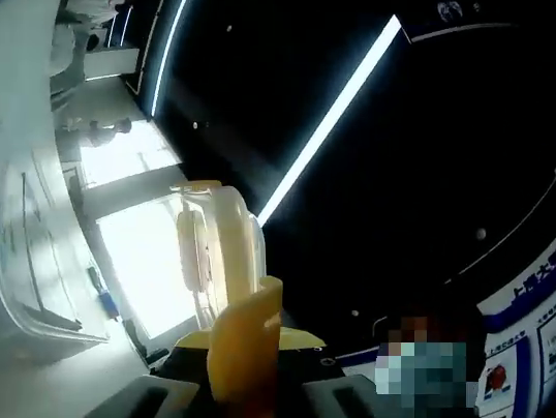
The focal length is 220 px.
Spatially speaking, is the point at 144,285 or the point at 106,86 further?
the point at 106,86

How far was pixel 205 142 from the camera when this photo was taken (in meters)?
3.605

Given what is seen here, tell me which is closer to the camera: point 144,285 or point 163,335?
point 163,335

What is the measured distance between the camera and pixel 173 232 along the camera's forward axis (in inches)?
112.77

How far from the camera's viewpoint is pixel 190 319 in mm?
2183

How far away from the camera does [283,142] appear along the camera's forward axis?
265.1cm

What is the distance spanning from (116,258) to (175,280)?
0.851 metres

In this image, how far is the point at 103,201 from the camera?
2.548 meters

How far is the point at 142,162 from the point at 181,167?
77.6 cm

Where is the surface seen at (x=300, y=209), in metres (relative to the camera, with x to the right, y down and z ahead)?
(0.284, 0.006, 2.801)

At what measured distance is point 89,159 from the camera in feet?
9.110

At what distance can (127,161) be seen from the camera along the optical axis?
3232 mm

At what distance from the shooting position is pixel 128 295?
1.978 metres

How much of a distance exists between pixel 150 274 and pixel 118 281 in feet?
1.442

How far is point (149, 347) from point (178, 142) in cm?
386.9

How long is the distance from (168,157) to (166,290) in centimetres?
264.4

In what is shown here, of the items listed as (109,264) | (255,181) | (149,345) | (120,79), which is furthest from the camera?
(120,79)

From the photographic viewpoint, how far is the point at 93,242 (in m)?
2.089

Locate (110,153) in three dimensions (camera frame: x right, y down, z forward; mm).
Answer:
(-3080, -1114, 3119)

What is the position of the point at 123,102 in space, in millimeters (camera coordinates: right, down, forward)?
(-3781, -2803, 4049)

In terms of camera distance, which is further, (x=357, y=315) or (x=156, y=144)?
(x=156, y=144)

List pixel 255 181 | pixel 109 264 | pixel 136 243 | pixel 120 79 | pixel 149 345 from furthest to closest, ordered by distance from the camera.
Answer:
pixel 120 79
pixel 255 181
pixel 136 243
pixel 109 264
pixel 149 345

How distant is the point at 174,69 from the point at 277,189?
136.47 inches
